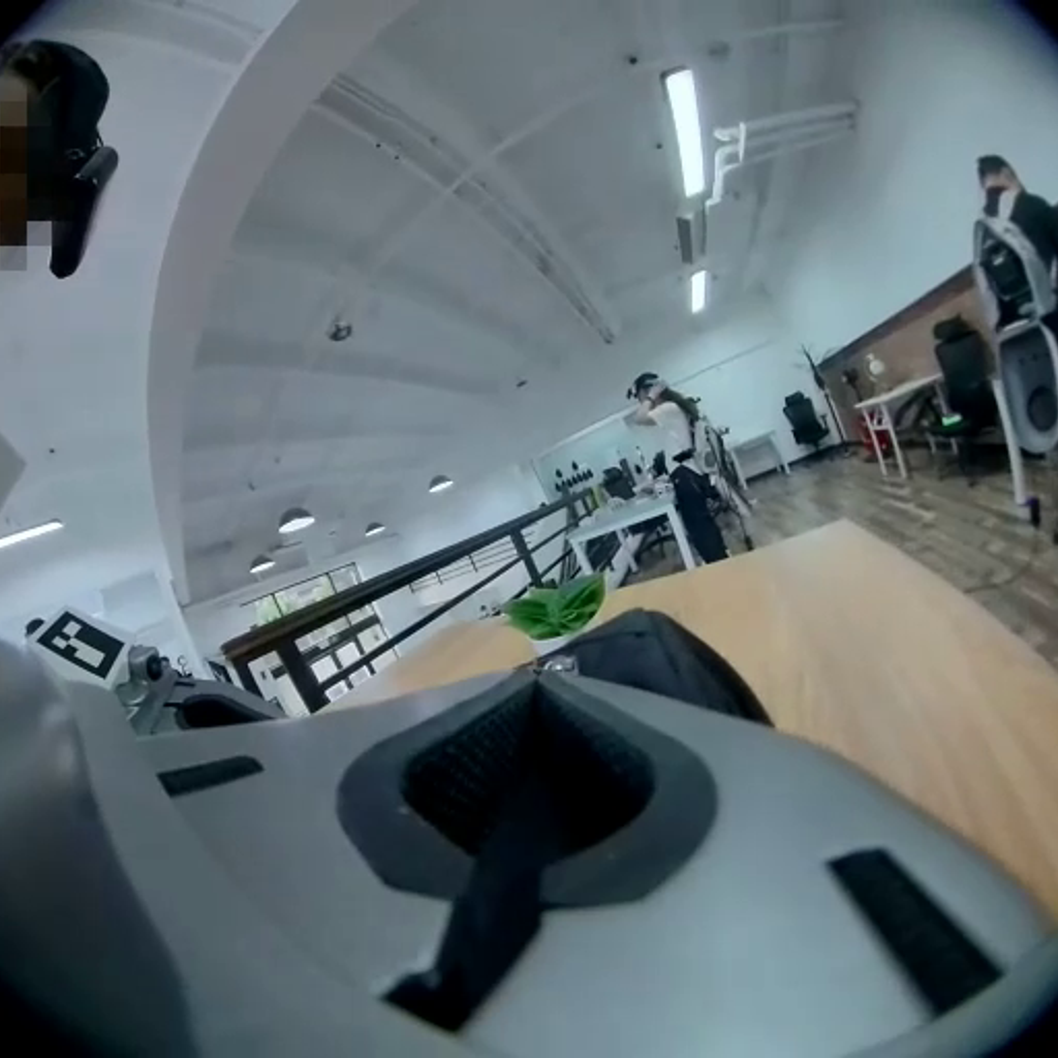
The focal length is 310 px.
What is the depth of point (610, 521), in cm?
217.6
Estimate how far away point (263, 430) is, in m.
3.31
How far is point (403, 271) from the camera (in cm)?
239.9
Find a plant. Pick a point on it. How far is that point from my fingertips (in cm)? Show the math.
Where the fingertips would meet: pixel (516, 667), depth ≈ 10.7 cm
Plant: pixel (558, 606), depth ≈ 40.0 cm
Forward = object depth − fingertip depth = 40.0 − 10.7 = 29.3 cm
Right of the fingertips ≈ 3.7 cm
Down from the fingertips ≈ 5.9 cm
Distance = √(forward² + right² + down²) = √(29.3² + 3.7² + 5.9²) = 30.1 cm
